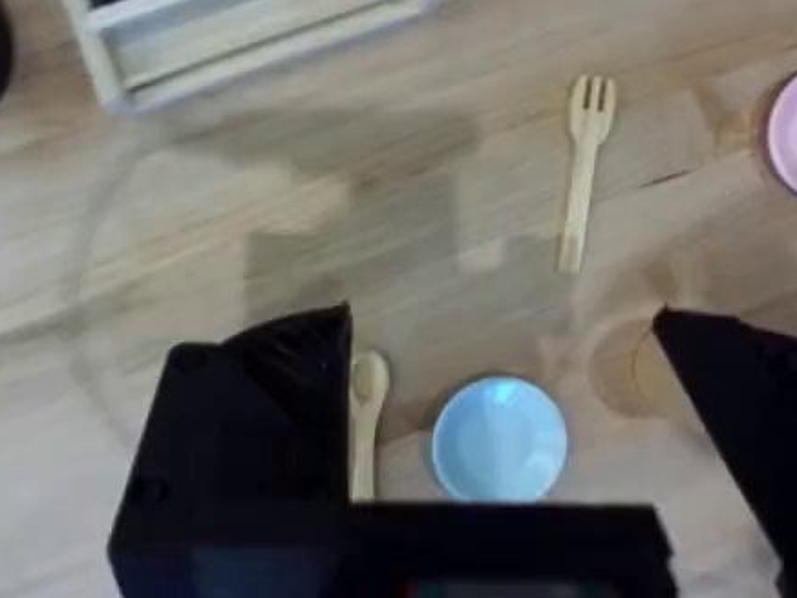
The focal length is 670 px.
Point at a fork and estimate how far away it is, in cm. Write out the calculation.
Pixel: (593, 94)
Edge pixels: (574, 274), (595, 77)
Apparent span = sqrt((595 - 574)^2 + (274 - 77)^2) = 198 px
Real span ≈ 11.4 cm
Distance from the camera = focal length * real span / apparent span = 670 * 11.4 / 198 = 38.6 cm
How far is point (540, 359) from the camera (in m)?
0.39
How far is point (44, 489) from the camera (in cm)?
38.0
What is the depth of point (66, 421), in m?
0.38
